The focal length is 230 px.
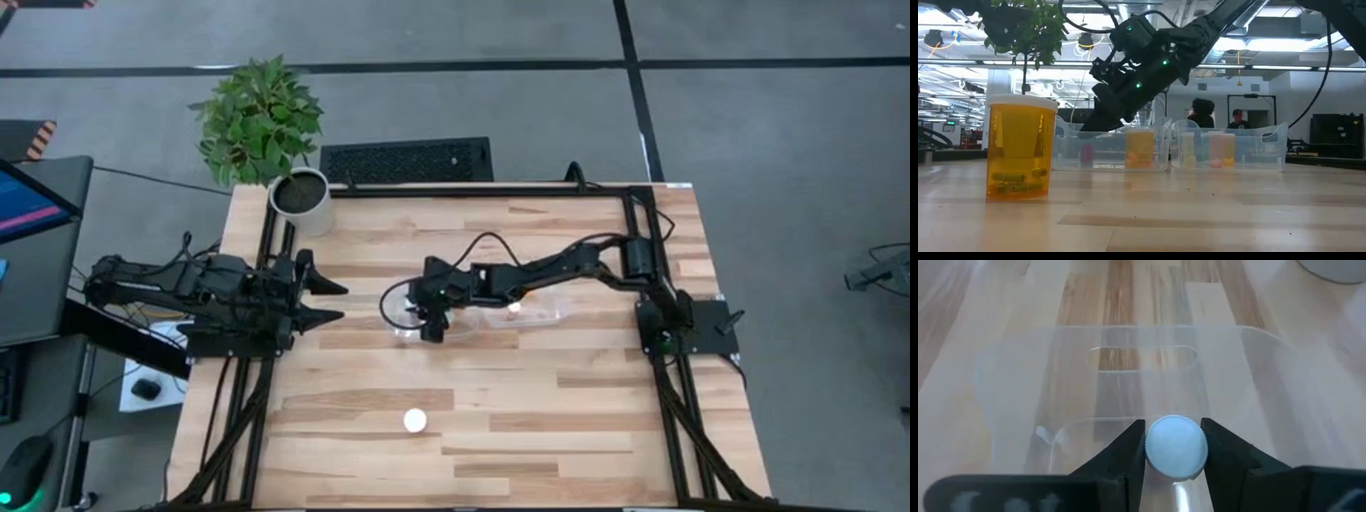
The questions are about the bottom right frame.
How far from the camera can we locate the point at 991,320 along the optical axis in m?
0.21

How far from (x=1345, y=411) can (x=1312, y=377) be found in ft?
0.12

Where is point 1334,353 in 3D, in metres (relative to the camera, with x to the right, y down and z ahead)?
(0.185, -0.034, 0.219)

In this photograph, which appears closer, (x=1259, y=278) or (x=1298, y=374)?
(x=1298, y=374)

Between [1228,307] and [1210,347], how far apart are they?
0.213 feet

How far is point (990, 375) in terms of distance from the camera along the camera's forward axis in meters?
0.18

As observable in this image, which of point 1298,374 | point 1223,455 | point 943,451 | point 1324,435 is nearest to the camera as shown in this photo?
point 1223,455

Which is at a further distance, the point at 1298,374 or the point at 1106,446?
the point at 1298,374

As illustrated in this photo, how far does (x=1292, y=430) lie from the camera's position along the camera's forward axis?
17.4 cm

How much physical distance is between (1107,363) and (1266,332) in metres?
0.16

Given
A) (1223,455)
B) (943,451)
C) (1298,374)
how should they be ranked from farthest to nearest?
(1298,374) → (943,451) → (1223,455)

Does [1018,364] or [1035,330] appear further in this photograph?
[1035,330]

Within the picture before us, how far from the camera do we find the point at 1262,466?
0.199 ft

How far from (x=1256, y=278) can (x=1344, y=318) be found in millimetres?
104

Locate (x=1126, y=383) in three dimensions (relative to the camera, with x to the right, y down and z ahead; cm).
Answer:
(-1.3, -0.3, 18.6)

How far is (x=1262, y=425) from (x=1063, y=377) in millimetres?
161

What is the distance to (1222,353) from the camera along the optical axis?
0.689 ft

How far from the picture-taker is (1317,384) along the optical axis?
19.8 cm

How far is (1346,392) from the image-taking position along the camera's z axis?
196 mm

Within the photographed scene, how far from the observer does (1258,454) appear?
2.65 inches

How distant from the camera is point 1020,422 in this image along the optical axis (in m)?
0.16

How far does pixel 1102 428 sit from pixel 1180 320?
0.13 m

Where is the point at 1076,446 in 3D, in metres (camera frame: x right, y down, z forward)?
(-0.046, 0.041, 0.157)
